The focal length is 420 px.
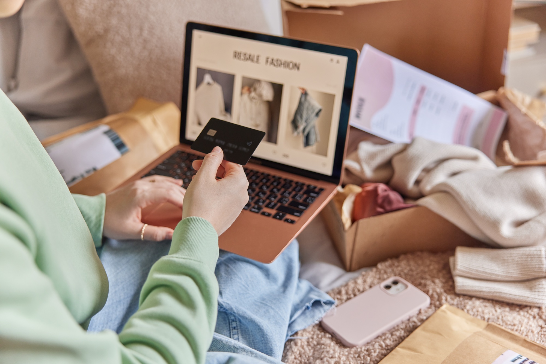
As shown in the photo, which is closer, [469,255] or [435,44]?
[469,255]

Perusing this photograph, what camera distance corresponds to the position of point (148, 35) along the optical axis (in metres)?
1.02

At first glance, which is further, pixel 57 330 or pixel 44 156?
pixel 44 156

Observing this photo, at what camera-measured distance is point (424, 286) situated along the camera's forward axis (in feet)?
2.23

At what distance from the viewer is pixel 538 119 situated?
92cm

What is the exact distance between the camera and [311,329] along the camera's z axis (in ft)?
2.04

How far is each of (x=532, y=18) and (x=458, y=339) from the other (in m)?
1.31

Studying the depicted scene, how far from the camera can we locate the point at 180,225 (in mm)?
428

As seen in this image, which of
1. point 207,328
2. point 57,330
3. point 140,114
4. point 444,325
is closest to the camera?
point 57,330

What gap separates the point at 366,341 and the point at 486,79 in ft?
2.61

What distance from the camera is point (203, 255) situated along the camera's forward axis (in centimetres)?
41

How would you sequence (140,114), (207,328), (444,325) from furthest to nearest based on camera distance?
(140,114)
(444,325)
(207,328)

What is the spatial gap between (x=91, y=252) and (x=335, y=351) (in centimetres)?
35

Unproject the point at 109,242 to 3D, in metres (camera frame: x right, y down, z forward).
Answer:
(-0.25, 0.09, 0.65)

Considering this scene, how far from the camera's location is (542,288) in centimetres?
62

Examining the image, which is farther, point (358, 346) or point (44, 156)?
point (358, 346)

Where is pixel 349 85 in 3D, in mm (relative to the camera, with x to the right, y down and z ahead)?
(128, -161, 696)

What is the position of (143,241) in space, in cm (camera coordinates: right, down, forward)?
(-20, 9, 65)

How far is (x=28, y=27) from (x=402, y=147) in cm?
97

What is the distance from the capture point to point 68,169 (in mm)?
844

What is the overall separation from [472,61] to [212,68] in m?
0.67

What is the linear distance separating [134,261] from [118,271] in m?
0.03

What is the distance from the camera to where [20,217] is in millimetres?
328
